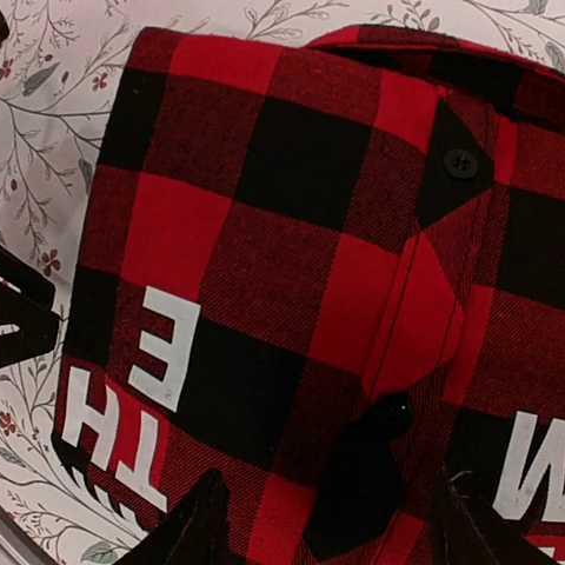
After a 98 mm push forward along its pointing axis, is the end effector still shy of the cloth at [310, 253]?

No

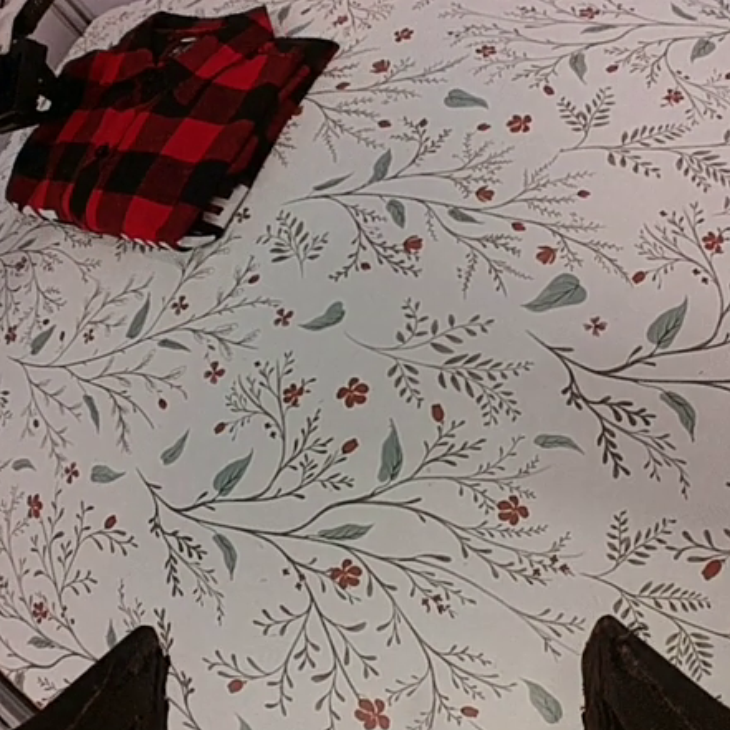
After a 680 mm push forward along its pointing axis, is the end effector still shy of the cloth at [171, 118]?

No

